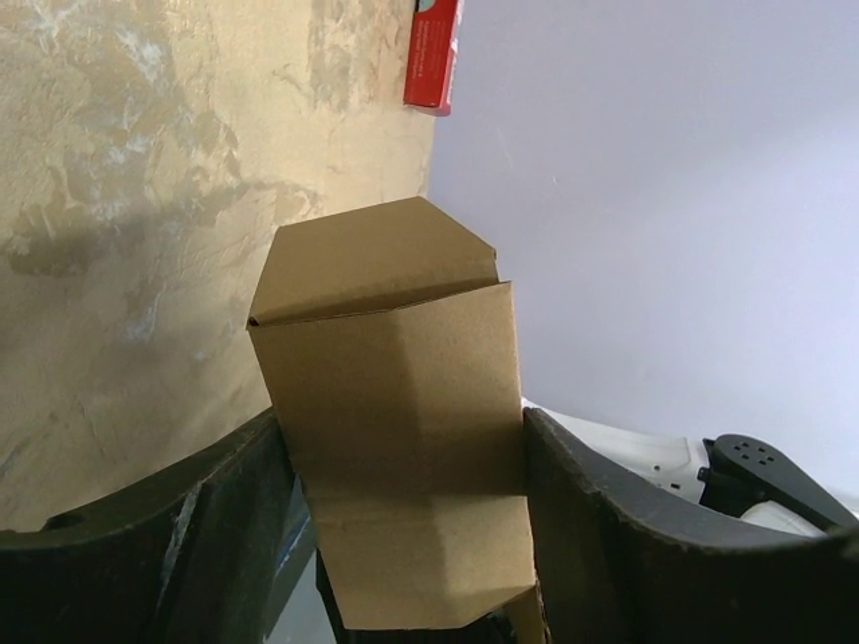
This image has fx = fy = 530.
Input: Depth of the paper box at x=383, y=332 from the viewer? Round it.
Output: 5 in
